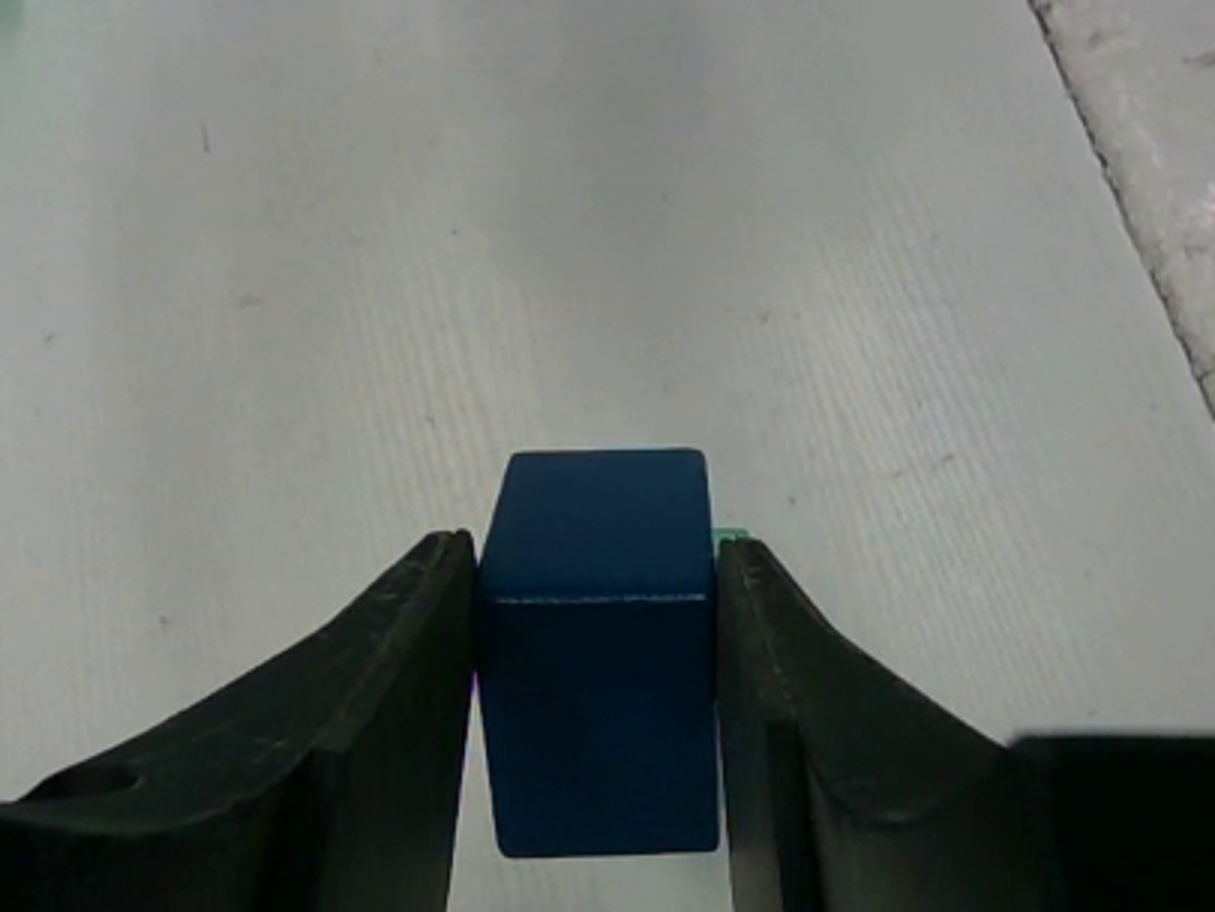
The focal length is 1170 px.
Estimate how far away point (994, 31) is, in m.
0.38
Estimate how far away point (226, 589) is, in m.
0.34
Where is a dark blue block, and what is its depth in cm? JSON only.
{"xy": [601, 574], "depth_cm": 14.3}
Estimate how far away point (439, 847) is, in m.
0.12
